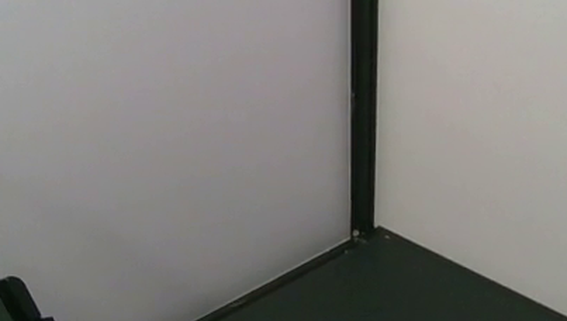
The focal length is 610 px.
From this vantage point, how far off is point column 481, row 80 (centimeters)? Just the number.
78.1
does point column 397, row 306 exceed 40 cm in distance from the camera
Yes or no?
Yes
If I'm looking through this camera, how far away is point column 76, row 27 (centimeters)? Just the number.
64.4
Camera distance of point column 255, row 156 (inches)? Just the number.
33.7
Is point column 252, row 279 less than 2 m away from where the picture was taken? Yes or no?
Yes
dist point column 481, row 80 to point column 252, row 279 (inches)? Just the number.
17.1
